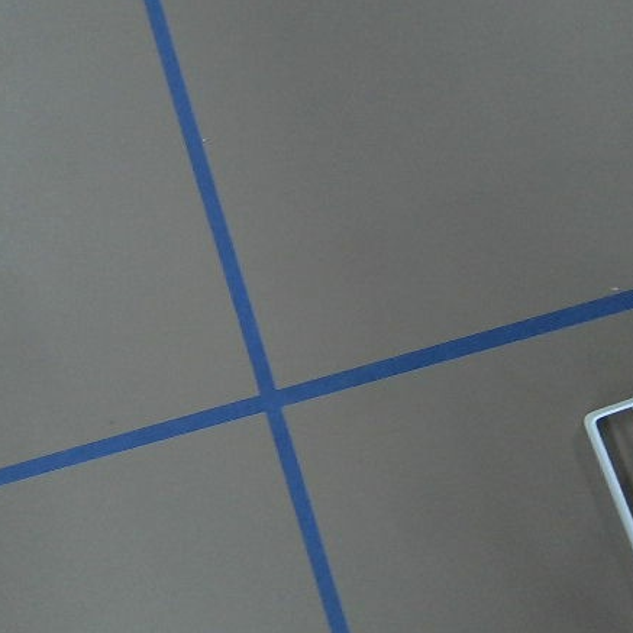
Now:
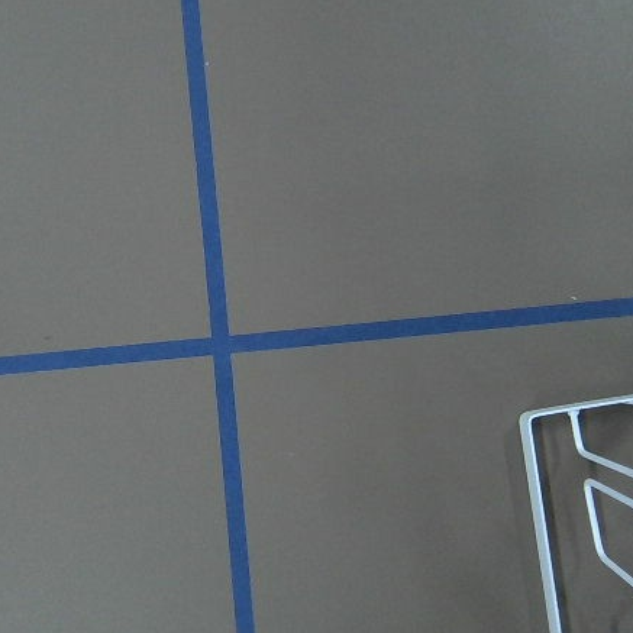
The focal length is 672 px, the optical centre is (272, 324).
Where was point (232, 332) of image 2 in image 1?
[278, 386]
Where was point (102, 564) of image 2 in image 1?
[200, 627]
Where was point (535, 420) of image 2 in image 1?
[600, 421]
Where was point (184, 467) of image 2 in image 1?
[259, 523]
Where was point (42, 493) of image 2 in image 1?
[134, 568]
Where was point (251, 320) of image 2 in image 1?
[294, 371]
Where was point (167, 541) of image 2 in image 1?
[256, 597]
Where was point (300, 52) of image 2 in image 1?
[291, 105]
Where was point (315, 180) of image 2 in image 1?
[329, 224]
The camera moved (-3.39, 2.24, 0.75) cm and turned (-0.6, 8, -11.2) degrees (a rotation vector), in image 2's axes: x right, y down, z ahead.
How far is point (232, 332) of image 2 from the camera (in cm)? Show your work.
Same point in image 1: (278, 386)
Lens distortion: small
With the camera's turn undone = (278, 386) rotated by (0.6, -8, 11.2) degrees = (173, 370)
Parallax in x = 173 - 232 = -59 px
Pixels from centre = 173 - 272 = -99 px
Depth = (focal length * move right - pixels from centre * move ahead) / parallax = (672 * (-3.39) - (-99) * 0.75) / (-59) = (-2278.08 - (-74.25)) / (-59) = -2203.83 / (-59) = 37.4 cm
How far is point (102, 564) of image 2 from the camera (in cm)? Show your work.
Same point in image 1: (200, 627)
Lens distortion: small
With the camera's turn undone = (200, 627) rotated by (0.6, -8, 11.2) degrees = (45, 598)
Parallax in x = 45 - 102 = -57 px
Pixels from centre = 45 - 272 = -227 px
Depth = (focal length * move right - pixels from centre * move ahead) / parallax = (672 * (-3.39) - (-227) * 0.75) / (-57) = (-2278.08 - (-170.25)) / (-57) = -2107.83 / (-57) = 37.0 cm
